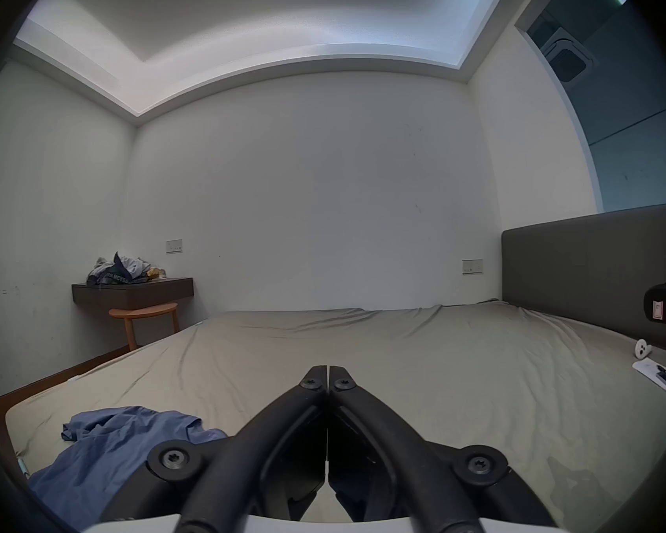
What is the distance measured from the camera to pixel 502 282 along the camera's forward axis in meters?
1.312

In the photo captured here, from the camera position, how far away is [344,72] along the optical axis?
136.9cm

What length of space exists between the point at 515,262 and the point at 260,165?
1.853 metres

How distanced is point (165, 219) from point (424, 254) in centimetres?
196.9

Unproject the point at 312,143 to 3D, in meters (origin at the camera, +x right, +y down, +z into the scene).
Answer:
(-0.138, -0.846, 1.395)

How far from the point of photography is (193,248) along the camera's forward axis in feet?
4.762

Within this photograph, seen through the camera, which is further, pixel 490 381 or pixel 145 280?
pixel 145 280

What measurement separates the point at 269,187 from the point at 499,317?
1.611m

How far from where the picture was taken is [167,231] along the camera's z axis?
1461mm

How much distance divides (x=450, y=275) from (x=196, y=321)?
186.2 cm

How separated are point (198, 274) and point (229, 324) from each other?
59.1cm

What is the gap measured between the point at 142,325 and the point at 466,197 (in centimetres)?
248.2

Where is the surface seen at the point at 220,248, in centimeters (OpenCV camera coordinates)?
(-78.4, -13.1, 144.0)

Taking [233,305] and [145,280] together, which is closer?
[145,280]

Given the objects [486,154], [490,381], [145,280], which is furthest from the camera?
[486,154]

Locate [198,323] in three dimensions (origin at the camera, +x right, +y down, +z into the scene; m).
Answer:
(-0.770, 0.328, 1.108)

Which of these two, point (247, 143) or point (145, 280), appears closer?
point (145, 280)

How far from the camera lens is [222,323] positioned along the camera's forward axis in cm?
113.0

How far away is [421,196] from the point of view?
1373 millimetres

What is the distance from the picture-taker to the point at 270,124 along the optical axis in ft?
4.606

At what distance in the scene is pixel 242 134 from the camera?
55.68 inches

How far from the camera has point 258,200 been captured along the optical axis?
4.655 ft

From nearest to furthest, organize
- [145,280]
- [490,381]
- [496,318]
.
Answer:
[490,381], [496,318], [145,280]
